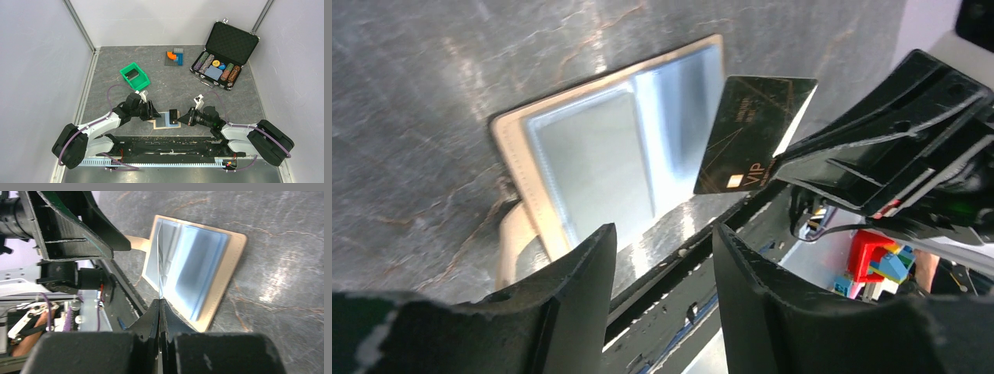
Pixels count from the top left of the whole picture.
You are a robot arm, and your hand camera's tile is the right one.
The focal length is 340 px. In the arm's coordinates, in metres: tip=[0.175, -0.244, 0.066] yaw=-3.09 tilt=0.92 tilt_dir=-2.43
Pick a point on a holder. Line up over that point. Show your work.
Holder: pixel (589, 167)
Spot straight below the gripper: (595, 198)
Offset right in the picture ≈ -0.002 m
Offset up in the picture ≈ 0.018 m
Picture right, in the arm's axes = (cos(yaw), sin(yaw)) = (cos(-3.09), sin(-3.09)) = (-0.999, -0.052)
Picture up, in the arm's axes = (-sin(yaw), cos(yaw)) = (0.052, -0.999)
Move = offset right * picture right + offset up * picture up = -0.002 * (-0.999, -0.052) + 0.018 * (0.052, -0.999) = (0.003, -0.018) m
New position = tip + move = (0.175, -0.244) + (0.003, -0.018) = (0.178, -0.262) m
Distance to move = sqrt(0.003^2 + (-0.018)^2) = 0.018 m
Already lined up (within 0.02 m)? 0.018 < 0.02, so yes
